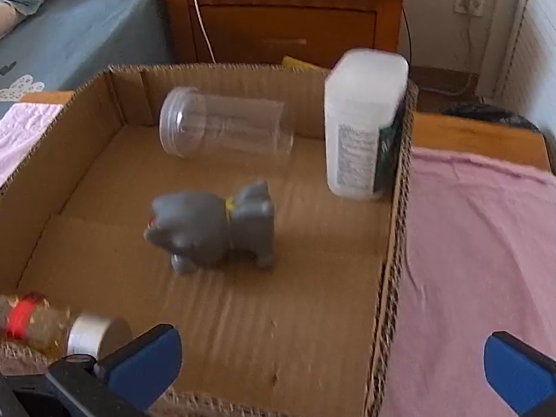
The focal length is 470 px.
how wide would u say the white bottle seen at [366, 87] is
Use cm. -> 4.3 centimetres
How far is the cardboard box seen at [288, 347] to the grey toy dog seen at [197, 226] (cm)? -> 8.2 centimetres
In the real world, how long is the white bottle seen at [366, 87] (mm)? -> 102 millimetres
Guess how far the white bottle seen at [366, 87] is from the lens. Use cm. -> 27.6 centimetres
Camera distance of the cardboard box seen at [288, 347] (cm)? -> 25.1 centimetres
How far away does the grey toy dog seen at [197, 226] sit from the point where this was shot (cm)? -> 24.9 centimetres
